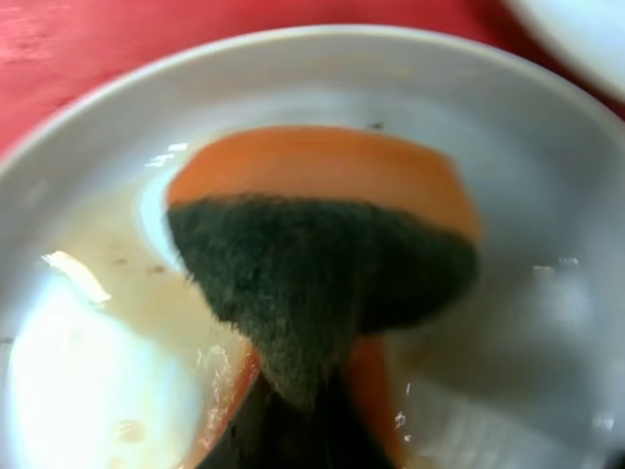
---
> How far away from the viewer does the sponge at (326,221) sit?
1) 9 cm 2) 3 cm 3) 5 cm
1
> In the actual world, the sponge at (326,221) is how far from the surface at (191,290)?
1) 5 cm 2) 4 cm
2
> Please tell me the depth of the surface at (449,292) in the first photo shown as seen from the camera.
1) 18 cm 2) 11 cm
2
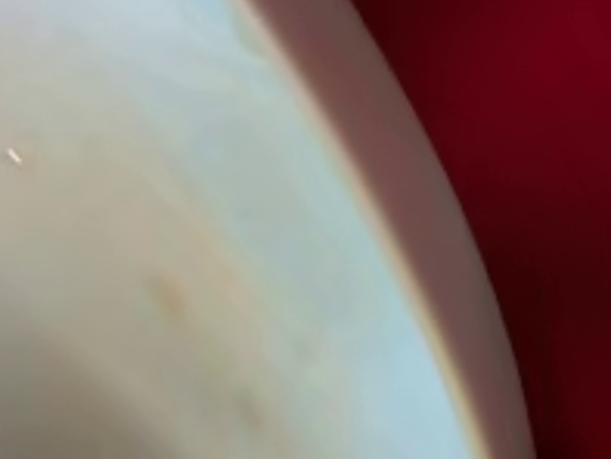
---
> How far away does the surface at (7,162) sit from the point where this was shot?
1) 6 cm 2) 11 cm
2
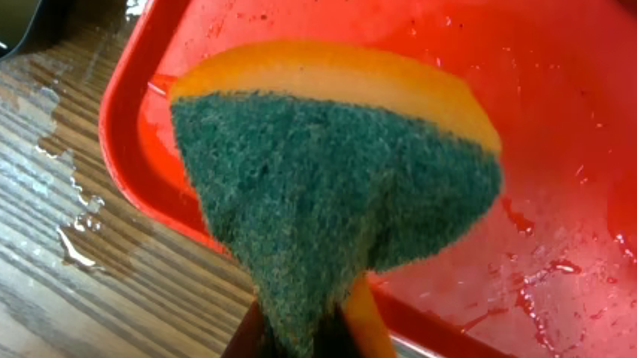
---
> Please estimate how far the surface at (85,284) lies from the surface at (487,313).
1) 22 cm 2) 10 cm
1
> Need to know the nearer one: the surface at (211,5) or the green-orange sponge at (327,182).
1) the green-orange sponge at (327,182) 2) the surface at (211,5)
1
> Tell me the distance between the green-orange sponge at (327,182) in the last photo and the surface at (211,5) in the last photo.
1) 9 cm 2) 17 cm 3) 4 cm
2
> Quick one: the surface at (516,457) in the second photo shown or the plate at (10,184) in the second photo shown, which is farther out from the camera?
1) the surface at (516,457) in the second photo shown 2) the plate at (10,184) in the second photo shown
2
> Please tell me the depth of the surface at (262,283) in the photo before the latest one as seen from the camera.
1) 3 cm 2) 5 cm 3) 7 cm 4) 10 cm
4
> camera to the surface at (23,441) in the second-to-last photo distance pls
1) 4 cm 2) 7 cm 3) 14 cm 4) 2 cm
3
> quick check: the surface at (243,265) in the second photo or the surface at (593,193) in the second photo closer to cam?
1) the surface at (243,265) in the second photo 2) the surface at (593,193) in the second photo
2
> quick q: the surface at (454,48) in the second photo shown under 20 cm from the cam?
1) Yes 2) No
1
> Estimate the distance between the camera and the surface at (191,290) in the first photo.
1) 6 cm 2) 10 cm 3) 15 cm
2
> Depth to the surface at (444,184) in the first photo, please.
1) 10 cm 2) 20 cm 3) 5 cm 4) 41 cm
1
